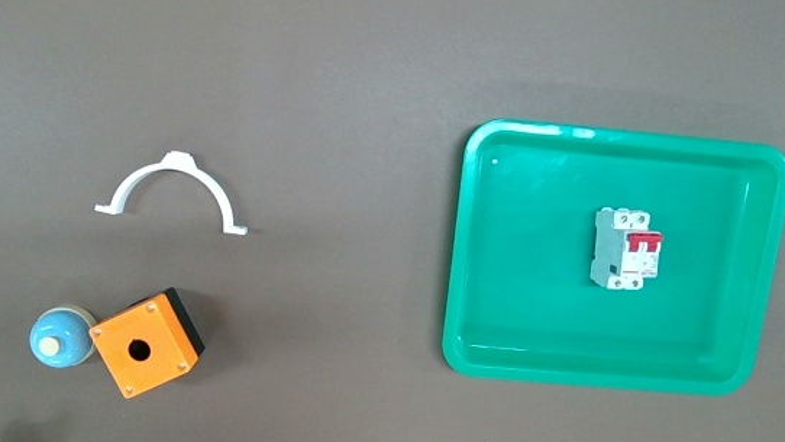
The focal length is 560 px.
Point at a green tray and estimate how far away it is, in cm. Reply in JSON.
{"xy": [527, 316], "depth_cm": 60.2}
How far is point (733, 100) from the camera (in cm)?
57.0
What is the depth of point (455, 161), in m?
0.576
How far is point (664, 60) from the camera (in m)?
0.563
